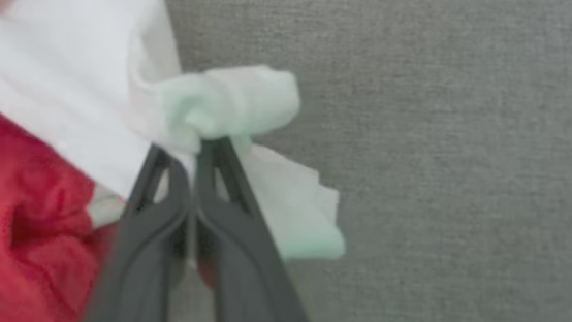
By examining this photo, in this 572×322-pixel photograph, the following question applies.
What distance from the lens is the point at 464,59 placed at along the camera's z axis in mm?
192

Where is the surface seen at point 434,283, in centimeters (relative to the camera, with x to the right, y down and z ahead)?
(4.8, 4.0, 18.6)

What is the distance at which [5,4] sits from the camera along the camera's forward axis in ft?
0.402

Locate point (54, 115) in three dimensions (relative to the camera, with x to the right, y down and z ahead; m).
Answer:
(-0.056, -0.011, 0.114)

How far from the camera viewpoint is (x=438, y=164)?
18.8 cm

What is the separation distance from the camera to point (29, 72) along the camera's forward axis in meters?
0.114

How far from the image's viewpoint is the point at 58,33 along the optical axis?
0.393 ft

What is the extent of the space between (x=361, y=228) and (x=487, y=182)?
4.7 cm

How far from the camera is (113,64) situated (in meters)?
0.118

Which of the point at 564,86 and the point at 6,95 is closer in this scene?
the point at 6,95

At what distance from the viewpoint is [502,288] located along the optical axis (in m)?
0.190

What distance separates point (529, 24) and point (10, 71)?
7.01 inches

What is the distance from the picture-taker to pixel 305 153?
0.592 ft

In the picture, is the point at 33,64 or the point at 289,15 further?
the point at 289,15

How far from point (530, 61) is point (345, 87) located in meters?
0.067

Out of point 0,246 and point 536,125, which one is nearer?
point 0,246

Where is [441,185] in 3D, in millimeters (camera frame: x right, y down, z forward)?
(52, 8, 188)

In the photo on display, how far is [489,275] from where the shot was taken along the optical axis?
18.9 cm

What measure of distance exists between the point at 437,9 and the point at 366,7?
26 millimetres

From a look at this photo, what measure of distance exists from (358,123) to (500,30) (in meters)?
0.063

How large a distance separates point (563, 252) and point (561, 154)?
0.110 feet
